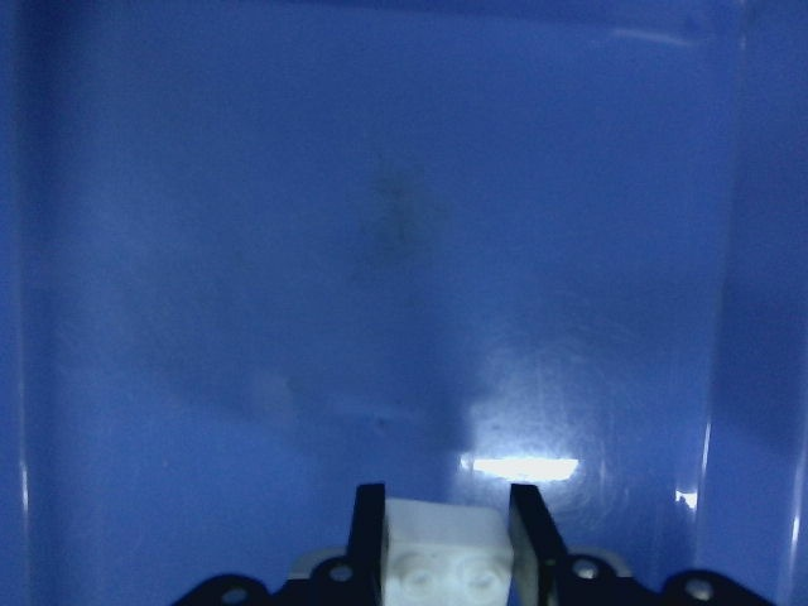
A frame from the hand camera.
lateral move to align with the block (millimetres) = 3 left
estimated depth of the block (millimetres) = 139
